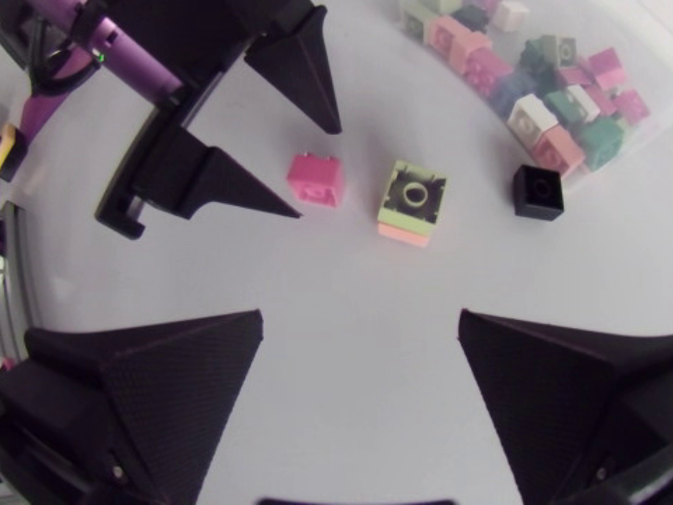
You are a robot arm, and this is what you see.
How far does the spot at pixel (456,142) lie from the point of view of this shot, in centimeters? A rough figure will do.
22 centimeters.
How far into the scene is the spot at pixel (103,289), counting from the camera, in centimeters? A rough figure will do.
23 centimeters.
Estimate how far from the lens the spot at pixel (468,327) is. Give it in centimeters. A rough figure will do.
9 centimeters.
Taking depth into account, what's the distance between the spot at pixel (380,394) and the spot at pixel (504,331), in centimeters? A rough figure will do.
13 centimeters.
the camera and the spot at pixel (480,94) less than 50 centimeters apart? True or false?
True.
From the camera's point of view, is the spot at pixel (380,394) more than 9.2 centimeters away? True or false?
True.
